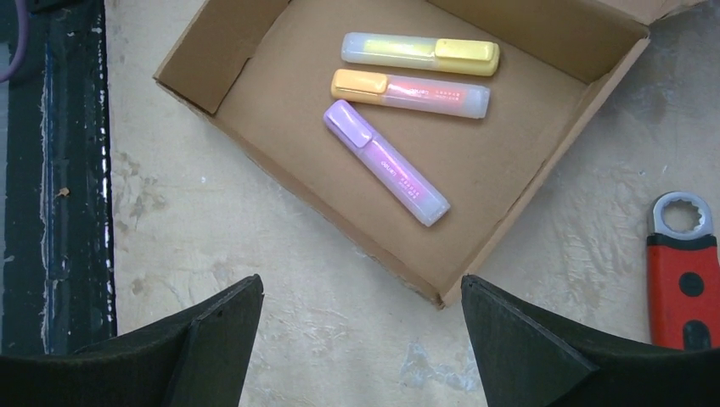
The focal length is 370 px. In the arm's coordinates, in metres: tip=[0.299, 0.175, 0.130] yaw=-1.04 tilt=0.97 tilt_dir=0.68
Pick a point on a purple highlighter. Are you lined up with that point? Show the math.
Purple highlighter: at (408, 186)
Where the gripper would land if it went straight down: (393, 269)
Offset right in the image ≈ 0.009 m
Offset up in the image ≈ 0.057 m
Image right, in the arm's axes = (cos(yaw), sin(yaw)) = (cos(-1.04), sin(-1.04)) = (0.506, -0.862)
Image up, in the arm's axes = (-sin(yaw), cos(yaw)) = (0.862, 0.506)
Move = offset right × image right + offset up × image up = 0.009 × (0.506, -0.862) + 0.057 × (0.862, 0.506) = (0.054, 0.021) m
New position = tip + move = (0.299, 0.175) + (0.054, 0.021) = (0.353, 0.196) m
Length of the move = √(0.054² + 0.021²) = 0.058 m
Lined up (within 0.02 m)? 0.058 ≥ 0.02, so no
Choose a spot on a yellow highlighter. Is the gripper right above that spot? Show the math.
Yellow highlighter: at (466, 57)
Where the gripper would land if it went straight down: (393, 269)
Offset right in the image ≈ 0.052 m
Offset up in the image ≈ 0.147 m
Image right, in the arm's axes = (cos(yaw), sin(yaw)) = (cos(-1.04), sin(-1.04)) = (0.506, -0.862)
Image up, in the arm's axes = (-sin(yaw), cos(yaw)) = (0.862, 0.506)
Move = offset right × image right + offset up × image up = 0.052 × (0.506, -0.862) + 0.147 × (0.862, 0.506) = (0.153, 0.030) m
New position = tip + move = (0.299, 0.175) + (0.153, 0.030) = (0.452, 0.205) m
Length of the move = √(0.153² + 0.030²) = 0.156 m
Lined up (within 0.02 m)? 0.156 ≥ 0.02, so no
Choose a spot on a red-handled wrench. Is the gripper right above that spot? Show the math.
Red-handled wrench: at (683, 267)
Where the gripper would land if it went straight down: (393, 269)
Offset right in the image ≈ 0.170 m
Offset up in the image ≈ 0.002 m
Image right, in the arm's axes = (cos(yaw), sin(yaw)) = (cos(-1.04), sin(-1.04)) = (0.506, -0.862)
Image up, in the arm's axes = (-sin(yaw), cos(yaw)) = (0.862, 0.506)
Move = offset right × image right + offset up × image up = 0.170 × (0.506, -0.862) + 0.002 × (0.862, 0.506) = (0.088, -0.146) m
New position = tip + move = (0.299, 0.175) + (0.088, -0.146) = (0.387, 0.029) m
Length of the move = √(0.088² + (-0.146)²) = 0.170 m
Lined up (within 0.02 m)? 0.170 ≥ 0.02, so no
